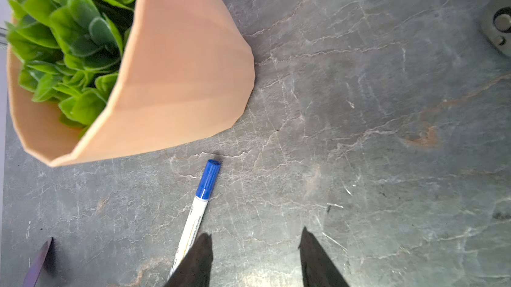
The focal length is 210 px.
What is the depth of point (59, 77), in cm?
11.2
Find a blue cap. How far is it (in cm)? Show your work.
Position in the image: (212, 166)
Edge pixels: (201, 199), (215, 160)
Size in pixels = √((215 − 201)² + (199 − 160)²) = 41 px
Physical size ≈ 3.7 cm
Distance from the camera = focal length × physical size / size in pixels = 210 × 3.7 / 41 = 19.0 cm
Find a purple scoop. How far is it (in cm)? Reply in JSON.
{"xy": [30, 281], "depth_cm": 33.1}
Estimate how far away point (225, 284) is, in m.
0.19
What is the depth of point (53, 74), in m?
0.11
